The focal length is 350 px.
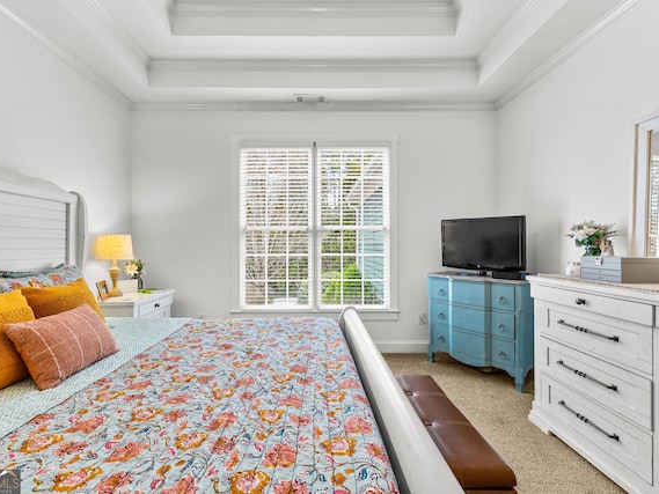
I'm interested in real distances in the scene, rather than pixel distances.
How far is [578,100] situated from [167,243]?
12.8 feet

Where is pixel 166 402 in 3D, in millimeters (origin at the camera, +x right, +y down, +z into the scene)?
(-546, 518, 1165)

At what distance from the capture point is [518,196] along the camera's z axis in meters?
3.53

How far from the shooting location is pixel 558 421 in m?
2.21

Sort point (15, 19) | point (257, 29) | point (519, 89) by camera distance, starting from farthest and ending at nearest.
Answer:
point (519, 89)
point (257, 29)
point (15, 19)

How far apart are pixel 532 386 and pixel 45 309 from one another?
3536 mm

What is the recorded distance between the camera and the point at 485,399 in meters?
2.82

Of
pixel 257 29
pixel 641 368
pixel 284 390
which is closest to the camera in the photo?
pixel 284 390

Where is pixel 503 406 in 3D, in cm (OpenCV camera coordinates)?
(130, 120, 271)

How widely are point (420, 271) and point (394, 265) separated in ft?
1.00

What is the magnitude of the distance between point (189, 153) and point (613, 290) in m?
3.69

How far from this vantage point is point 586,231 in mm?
2338

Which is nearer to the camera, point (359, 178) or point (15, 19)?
point (15, 19)

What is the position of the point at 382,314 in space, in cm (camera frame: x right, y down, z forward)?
(57, 73, 386)

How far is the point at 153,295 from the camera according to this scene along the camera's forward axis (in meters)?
3.03

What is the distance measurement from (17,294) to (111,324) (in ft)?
2.37

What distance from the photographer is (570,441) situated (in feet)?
6.93

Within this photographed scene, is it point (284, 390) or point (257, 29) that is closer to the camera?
point (284, 390)

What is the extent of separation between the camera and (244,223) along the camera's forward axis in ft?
12.5

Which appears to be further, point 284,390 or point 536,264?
point 536,264

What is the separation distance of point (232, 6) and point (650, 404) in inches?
143

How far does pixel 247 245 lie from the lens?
3810 millimetres

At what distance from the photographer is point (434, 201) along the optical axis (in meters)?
3.88
